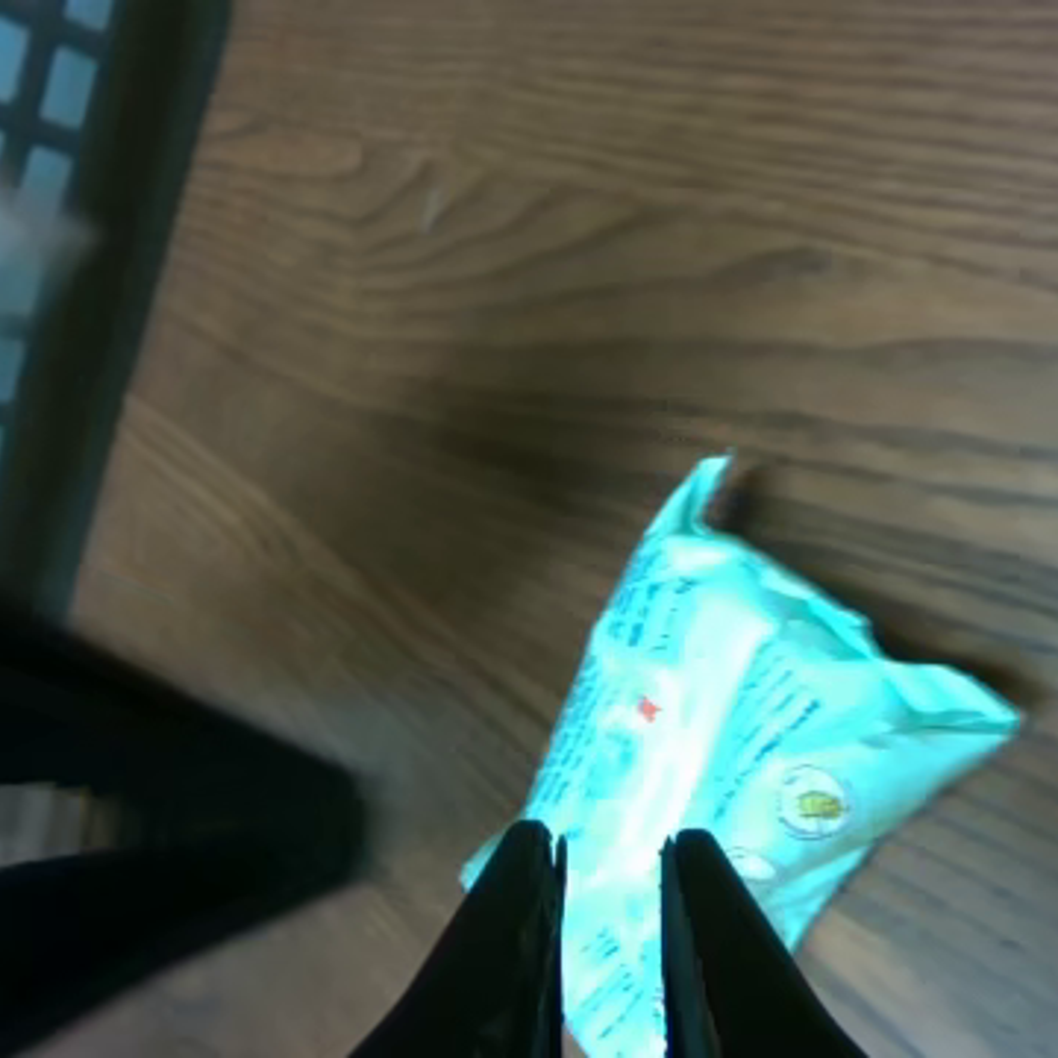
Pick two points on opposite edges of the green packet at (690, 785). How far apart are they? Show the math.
True size ≈ 6.1 cm
Edges: (576, 685), (824, 901)
Apparent size = √((824 − 576)² + (901 − 685)²) = 329 px
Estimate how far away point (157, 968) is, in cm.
14.5
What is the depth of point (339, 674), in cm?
29.2
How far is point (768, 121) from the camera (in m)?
0.212
